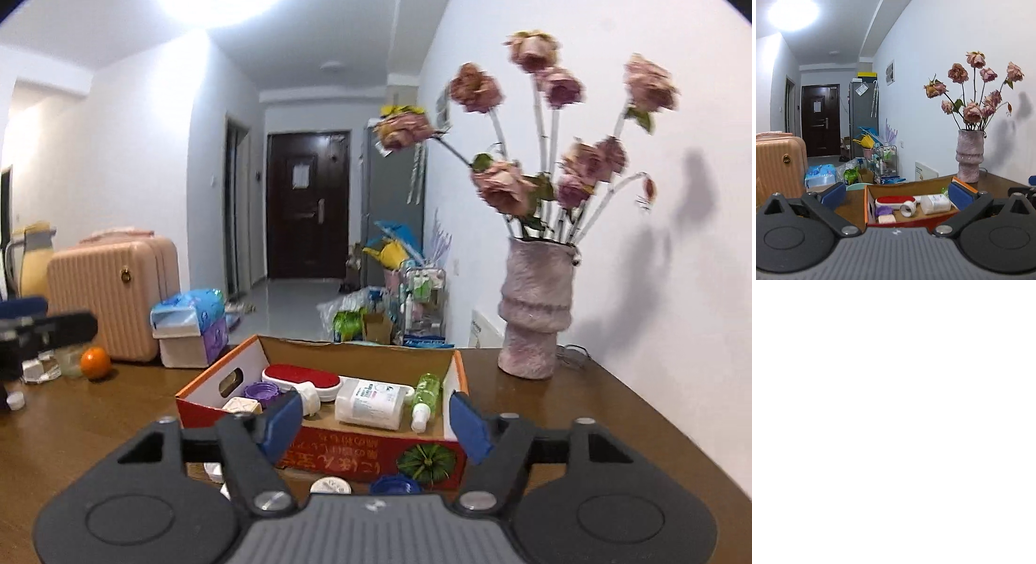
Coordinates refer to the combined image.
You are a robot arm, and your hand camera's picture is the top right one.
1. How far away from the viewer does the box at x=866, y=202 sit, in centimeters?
It's about 39.4 cm away.
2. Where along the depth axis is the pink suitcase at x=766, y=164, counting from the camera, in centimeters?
37.9 cm, roughly.
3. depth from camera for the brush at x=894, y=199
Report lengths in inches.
It's 19.5 in away.
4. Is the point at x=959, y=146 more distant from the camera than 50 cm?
Yes
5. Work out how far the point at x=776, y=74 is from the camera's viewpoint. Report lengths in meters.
The camera is 2.114 m from the point at x=776, y=74.
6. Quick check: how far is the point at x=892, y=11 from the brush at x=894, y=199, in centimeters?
approx 235.1 cm
